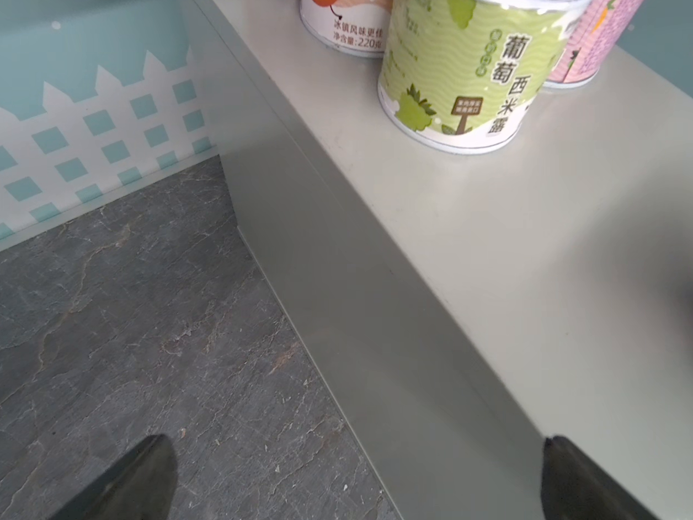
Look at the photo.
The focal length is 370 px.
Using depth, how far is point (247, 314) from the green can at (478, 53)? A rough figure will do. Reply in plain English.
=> Point (247, 314) and the green can at (478, 53) sit about 0.42 meters from each other.
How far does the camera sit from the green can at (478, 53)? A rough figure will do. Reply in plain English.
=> The depth of the green can at (478, 53) is 0.13 meters.
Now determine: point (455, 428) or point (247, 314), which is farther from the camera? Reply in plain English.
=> Given point (455, 428) and point (247, 314), the farther one from the lens is point (247, 314).
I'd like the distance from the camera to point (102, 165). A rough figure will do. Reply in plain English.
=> The z-distance from the camera to point (102, 165) is 0.55 meters.
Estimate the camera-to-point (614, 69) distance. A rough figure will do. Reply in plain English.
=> Looking through the camera, point (614, 69) is about 0.21 meters away.
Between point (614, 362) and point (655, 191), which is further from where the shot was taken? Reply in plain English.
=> Comparing point (655, 191) with point (614, 362), the object at greater depth is point (655, 191).
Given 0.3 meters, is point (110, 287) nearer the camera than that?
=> nope
